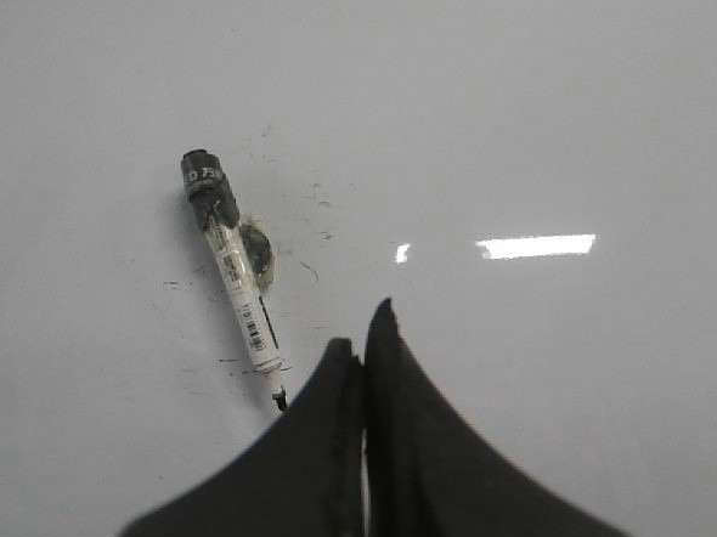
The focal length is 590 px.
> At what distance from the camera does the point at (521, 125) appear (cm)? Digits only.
33.0
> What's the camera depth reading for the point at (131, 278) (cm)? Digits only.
31.8
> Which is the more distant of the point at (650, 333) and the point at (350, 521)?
point at (650, 333)
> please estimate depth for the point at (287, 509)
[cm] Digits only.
6.2
